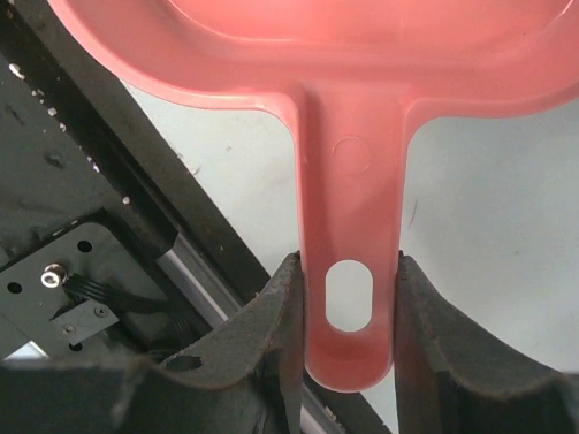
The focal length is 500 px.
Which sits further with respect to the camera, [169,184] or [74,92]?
[169,184]

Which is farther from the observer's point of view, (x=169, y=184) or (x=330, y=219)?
(x=169, y=184)

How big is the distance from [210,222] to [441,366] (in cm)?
19.9

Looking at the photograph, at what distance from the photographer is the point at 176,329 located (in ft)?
0.864

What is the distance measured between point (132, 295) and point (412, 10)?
19.4 cm

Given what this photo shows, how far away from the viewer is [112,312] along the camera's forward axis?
0.855 feet

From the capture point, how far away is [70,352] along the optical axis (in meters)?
0.270

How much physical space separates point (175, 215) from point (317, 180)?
15.7 cm

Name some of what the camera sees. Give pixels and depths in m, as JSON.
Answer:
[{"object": "pink dustpan", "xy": [360, 46], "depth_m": 0.129}]

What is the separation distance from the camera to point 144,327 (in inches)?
10.39

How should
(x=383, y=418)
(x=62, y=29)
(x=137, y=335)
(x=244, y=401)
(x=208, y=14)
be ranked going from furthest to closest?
(x=383, y=418)
(x=137, y=335)
(x=62, y=29)
(x=208, y=14)
(x=244, y=401)

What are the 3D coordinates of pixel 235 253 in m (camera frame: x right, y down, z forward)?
(-0.027, 0.019, 0.268)

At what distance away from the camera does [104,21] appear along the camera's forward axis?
11.3cm

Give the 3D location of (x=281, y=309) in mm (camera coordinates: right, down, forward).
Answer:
(-1, 19, 102)

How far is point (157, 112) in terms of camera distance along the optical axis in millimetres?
224

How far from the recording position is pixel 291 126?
4.28 inches

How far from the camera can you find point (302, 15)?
5.07 inches
